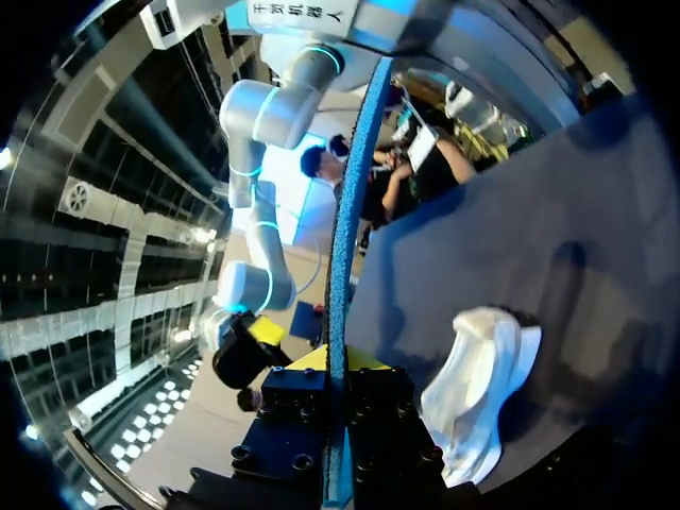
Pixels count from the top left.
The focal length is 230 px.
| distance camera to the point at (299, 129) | 370mm. |
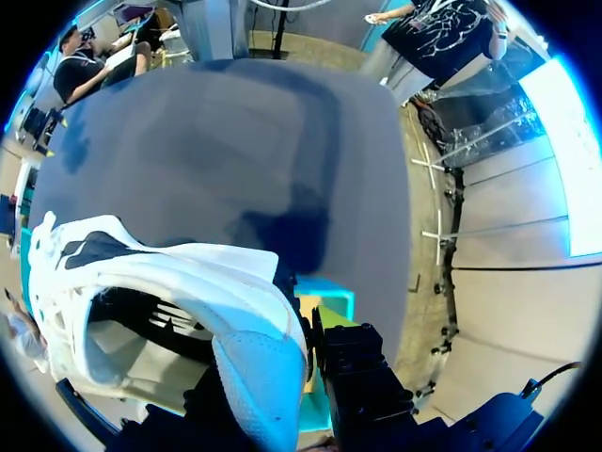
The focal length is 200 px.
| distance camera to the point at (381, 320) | 426mm. |
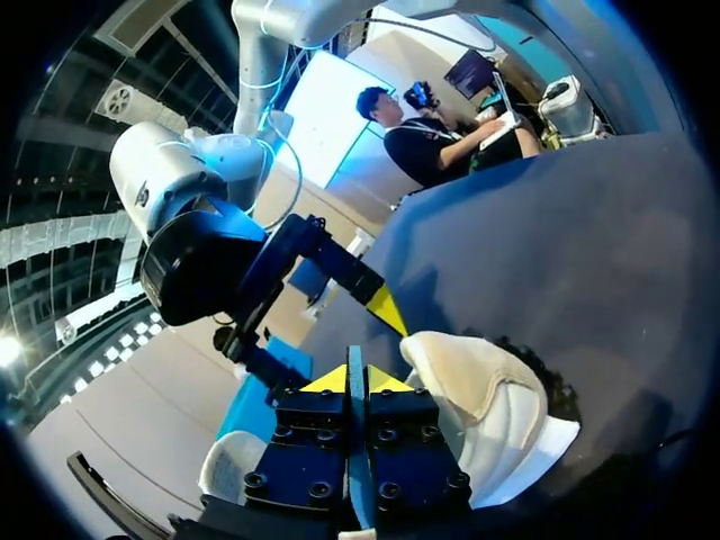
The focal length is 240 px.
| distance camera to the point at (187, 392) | 1511mm. |
